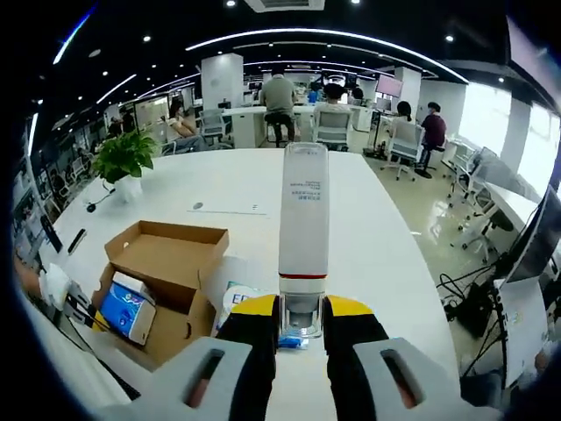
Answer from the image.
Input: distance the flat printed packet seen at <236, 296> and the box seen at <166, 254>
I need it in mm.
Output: 203 millimetres
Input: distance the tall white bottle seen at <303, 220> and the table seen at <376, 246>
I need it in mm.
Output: 420 millimetres
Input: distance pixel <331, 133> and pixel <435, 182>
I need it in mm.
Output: 2226 millimetres
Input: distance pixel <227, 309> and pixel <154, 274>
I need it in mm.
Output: 163 millimetres
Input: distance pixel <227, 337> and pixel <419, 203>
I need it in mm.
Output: 2671 millimetres
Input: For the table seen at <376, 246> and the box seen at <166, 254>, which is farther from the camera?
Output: The table
